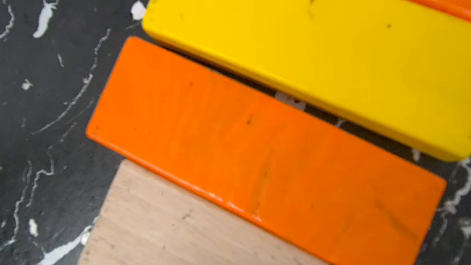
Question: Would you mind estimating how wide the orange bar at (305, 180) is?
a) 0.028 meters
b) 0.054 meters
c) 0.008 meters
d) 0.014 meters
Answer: a

